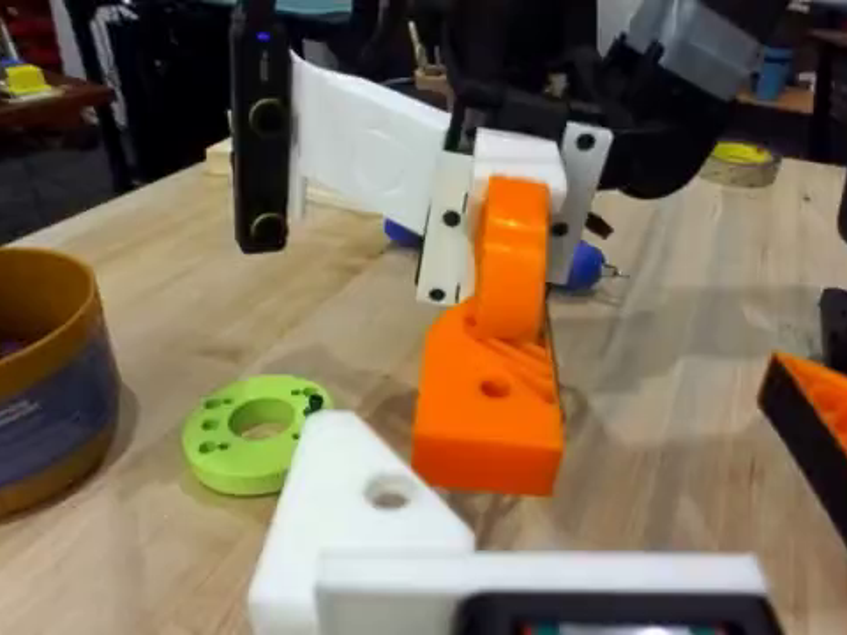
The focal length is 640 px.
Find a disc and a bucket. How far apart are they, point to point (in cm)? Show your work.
Disc: at (254, 433), depth ≈ 39.1 cm
Bucket: at (16, 406), depth ≈ 30.4 cm
Difference across the image ≈ 8.8 cm
Depth difference = 39.1 - 30.4 = 8.7 cm
Total distance = √(difference across the image² + depth difference²) = √(8.8² + 8.7²) = 12.4 cm
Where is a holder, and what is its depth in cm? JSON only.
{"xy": [352, 512], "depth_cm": 12.4}
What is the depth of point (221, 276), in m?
0.555
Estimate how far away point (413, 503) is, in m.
0.126
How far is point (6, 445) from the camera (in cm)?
30.9
